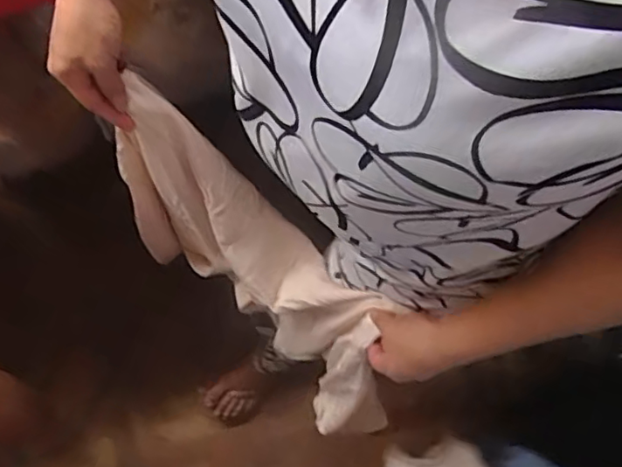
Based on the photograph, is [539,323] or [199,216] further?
[199,216]

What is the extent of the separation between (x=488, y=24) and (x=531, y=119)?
0.115ft

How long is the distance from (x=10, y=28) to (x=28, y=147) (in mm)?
155

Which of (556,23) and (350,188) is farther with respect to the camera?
(350,188)

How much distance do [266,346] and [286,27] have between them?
0.92 meters

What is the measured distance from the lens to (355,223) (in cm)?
36.8

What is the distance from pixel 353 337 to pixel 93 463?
34.65 inches

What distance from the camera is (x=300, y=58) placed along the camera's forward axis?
0.28 meters

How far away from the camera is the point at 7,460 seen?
46.02 inches

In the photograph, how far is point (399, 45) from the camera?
222 millimetres

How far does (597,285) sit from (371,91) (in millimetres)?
212

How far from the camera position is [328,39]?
0.831 feet

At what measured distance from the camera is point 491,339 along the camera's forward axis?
1.502 ft

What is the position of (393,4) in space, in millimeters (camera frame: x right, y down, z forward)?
(30, -83, 219)

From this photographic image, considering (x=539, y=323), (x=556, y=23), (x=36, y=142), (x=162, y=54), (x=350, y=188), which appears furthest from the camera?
(x=36, y=142)

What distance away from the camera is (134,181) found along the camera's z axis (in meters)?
0.66

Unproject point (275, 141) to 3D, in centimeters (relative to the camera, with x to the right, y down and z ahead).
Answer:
(-2.1, -5.5, 35.7)

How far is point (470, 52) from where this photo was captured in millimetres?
205

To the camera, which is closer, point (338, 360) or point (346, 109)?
point (346, 109)

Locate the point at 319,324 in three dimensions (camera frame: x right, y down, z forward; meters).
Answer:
(0.010, 0.110, 0.731)

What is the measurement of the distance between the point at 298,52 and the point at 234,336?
958 millimetres

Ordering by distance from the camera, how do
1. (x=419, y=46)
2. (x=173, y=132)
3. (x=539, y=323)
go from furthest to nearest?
(x=173, y=132)
(x=539, y=323)
(x=419, y=46)

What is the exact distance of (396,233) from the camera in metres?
0.36
